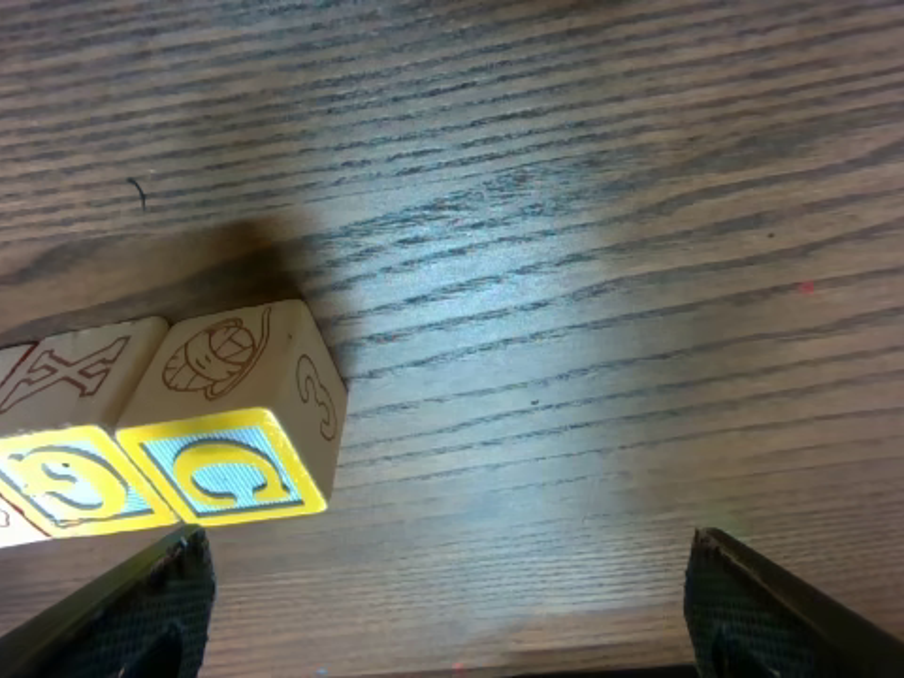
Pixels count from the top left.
### Compared with the jaws, is the yellow-framed block at (219,462) on the left or the right?
left

### I need the approach-axis distance from the fingertips to the yellow-framed block at (219,462). Roughly is fine.
16mm

